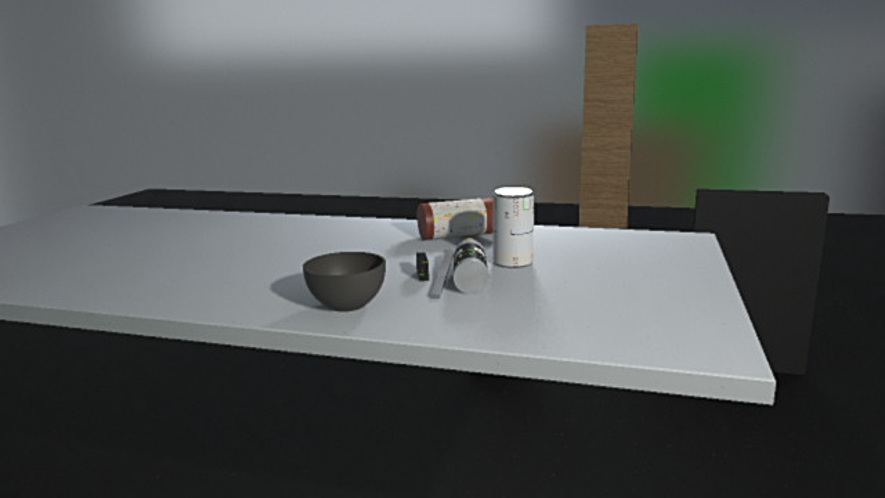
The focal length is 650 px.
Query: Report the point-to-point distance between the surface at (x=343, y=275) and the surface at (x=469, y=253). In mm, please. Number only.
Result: 210
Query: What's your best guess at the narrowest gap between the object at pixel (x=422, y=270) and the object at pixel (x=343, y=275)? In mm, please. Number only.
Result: 82
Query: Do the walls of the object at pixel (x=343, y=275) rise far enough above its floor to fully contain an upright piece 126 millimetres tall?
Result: No
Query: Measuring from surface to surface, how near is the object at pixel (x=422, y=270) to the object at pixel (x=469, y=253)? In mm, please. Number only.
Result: 38
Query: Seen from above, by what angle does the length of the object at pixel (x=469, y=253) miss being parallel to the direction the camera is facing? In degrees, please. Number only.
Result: 2
